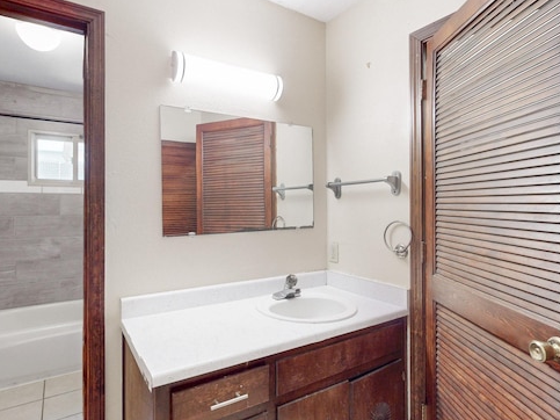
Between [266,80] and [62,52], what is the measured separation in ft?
5.40

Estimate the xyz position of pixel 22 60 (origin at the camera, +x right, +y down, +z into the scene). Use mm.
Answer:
(-1950, -1127, 2315)

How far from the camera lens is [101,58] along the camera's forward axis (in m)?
1.26

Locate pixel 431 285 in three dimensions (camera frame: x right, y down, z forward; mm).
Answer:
(624, 314, 1404)

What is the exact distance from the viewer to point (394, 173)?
5.26ft

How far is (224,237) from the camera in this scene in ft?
5.33

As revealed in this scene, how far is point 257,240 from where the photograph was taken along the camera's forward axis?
1735 millimetres

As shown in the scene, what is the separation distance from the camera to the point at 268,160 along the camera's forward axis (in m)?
1.76

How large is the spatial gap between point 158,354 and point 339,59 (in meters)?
1.73

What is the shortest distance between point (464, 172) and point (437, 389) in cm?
87

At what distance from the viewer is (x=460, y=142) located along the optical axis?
48.3 inches

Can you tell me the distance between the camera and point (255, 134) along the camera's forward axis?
5.62 feet

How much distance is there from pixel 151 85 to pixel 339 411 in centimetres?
154

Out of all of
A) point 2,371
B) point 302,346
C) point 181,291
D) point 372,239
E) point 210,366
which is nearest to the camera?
point 210,366

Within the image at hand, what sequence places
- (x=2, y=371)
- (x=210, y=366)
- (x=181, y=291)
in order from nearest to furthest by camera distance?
(x=210, y=366), (x=181, y=291), (x=2, y=371)

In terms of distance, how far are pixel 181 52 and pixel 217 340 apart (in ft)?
4.00

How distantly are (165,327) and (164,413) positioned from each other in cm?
37

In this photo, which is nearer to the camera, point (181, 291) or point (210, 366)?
point (210, 366)

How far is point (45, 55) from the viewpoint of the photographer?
2.23 m

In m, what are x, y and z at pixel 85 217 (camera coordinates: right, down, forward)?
(-0.78, 0.03, 1.24)

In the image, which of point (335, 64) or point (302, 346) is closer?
point (302, 346)

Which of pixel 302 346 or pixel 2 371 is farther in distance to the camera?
pixel 2 371

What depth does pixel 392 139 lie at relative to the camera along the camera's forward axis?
1.62 metres
